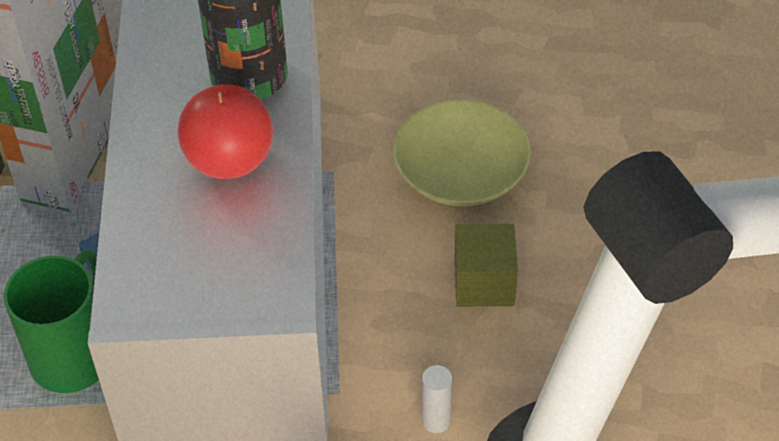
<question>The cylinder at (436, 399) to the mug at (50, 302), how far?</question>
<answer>0.38m</answer>
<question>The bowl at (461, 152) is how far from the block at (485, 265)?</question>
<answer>0.20m</answer>
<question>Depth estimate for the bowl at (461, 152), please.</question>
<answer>1.57m</answer>
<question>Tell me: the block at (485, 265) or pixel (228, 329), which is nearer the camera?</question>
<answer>pixel (228, 329)</answer>
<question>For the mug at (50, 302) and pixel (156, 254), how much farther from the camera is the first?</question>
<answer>0.19m</answer>
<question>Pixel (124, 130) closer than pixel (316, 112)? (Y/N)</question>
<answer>Y</answer>
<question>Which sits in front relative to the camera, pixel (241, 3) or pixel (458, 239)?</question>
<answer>pixel (241, 3)</answer>
